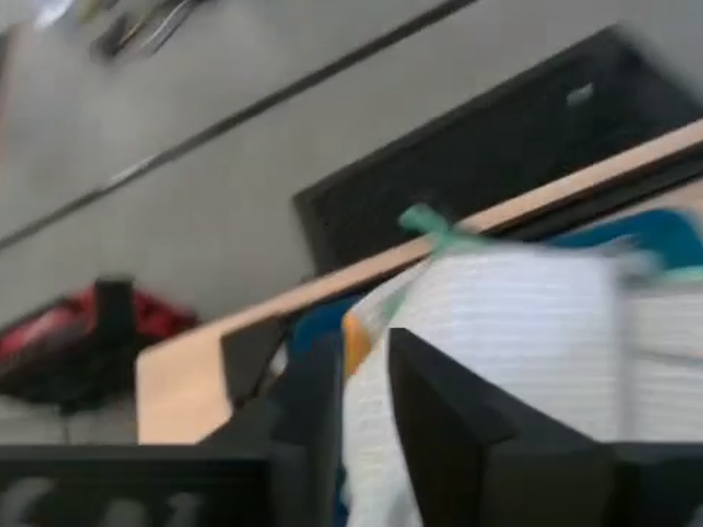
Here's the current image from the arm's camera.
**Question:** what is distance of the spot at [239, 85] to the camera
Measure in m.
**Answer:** Approx. 1.95 metres

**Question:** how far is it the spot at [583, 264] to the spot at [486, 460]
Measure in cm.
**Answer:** Approx. 26 centimetres

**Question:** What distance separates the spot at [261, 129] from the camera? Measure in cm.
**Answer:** Approx. 178 centimetres

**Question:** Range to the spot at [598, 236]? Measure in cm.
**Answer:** Approx. 30 centimetres

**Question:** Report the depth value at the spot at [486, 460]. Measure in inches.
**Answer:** Approx. 2 inches

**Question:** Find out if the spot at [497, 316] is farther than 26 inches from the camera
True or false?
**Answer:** False

